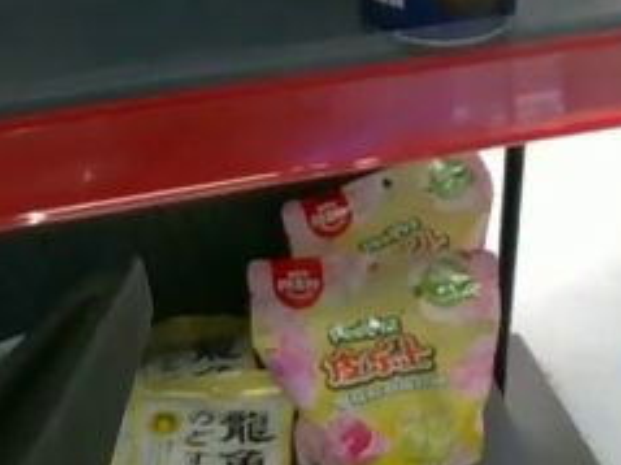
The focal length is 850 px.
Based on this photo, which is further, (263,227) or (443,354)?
(263,227)

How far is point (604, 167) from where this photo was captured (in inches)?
67.99

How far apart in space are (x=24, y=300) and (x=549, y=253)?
105.4cm

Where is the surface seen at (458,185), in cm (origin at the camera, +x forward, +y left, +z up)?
(60.1, -10.6, 3.2)

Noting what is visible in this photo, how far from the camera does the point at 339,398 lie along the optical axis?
607mm

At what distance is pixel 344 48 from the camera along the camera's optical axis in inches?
13.41

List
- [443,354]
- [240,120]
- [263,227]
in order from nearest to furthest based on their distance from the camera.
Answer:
[240,120], [443,354], [263,227]

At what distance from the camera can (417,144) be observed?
34.8 centimetres

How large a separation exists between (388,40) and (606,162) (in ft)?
4.98

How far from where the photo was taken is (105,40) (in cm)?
36.5

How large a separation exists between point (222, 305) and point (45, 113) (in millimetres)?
497

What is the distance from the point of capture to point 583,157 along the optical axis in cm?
175.7

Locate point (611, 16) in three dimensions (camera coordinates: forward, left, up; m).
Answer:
(0.348, -0.125, 0.089)

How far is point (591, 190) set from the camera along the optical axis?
66.06 inches

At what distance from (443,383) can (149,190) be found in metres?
0.33

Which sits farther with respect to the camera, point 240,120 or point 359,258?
point 359,258

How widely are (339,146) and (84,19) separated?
12.5 centimetres

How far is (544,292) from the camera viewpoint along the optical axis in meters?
1.49

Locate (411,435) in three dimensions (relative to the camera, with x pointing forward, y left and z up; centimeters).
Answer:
(62.0, -7.6, -15.2)

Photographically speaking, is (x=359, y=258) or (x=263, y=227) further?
(x=263, y=227)

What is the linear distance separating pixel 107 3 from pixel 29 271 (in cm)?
42.3

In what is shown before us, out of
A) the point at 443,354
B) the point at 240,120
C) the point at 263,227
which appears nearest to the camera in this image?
the point at 240,120

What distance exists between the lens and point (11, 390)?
96 millimetres
